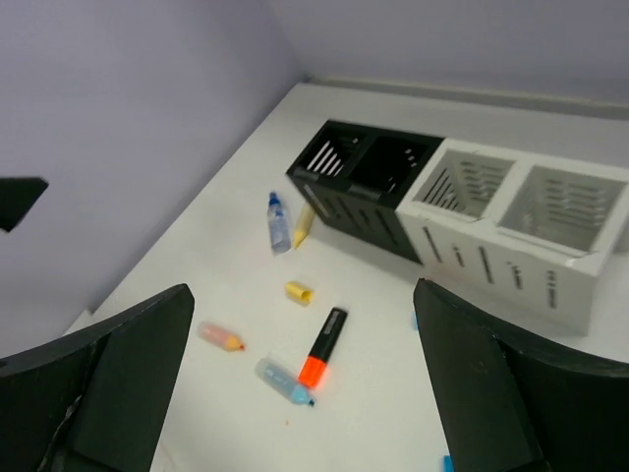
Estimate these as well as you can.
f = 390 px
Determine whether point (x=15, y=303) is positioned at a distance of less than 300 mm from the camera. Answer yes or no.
No
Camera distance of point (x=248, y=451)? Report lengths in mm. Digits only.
468
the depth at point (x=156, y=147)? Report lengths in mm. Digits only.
782
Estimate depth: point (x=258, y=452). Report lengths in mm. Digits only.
461
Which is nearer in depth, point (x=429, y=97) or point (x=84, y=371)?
point (x=84, y=371)
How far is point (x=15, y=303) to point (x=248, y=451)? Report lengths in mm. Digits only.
557
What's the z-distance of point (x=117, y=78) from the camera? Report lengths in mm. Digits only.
694
